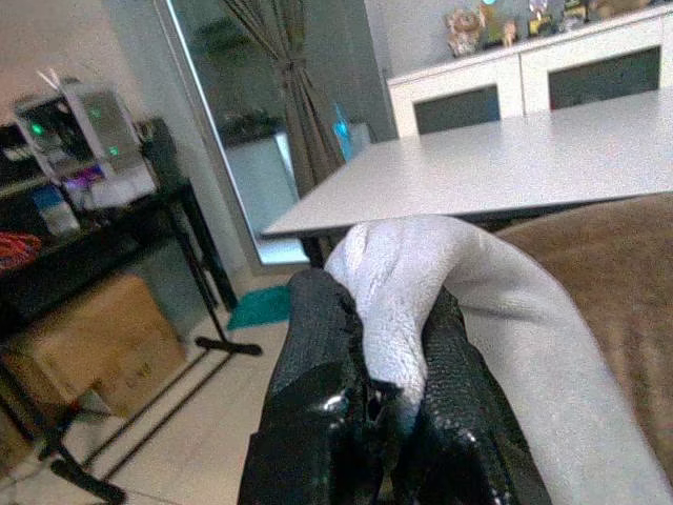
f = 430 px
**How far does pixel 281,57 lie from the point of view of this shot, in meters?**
The distance from the camera to pixel 281,57 is 1.49 meters.

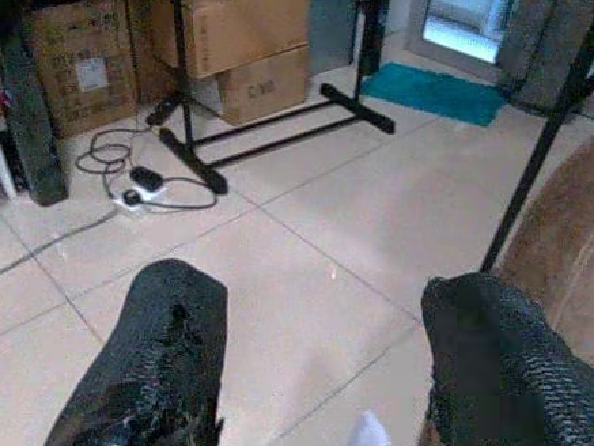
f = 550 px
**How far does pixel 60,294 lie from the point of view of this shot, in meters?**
The distance from the camera to pixel 60,294 is 1.19 meters.

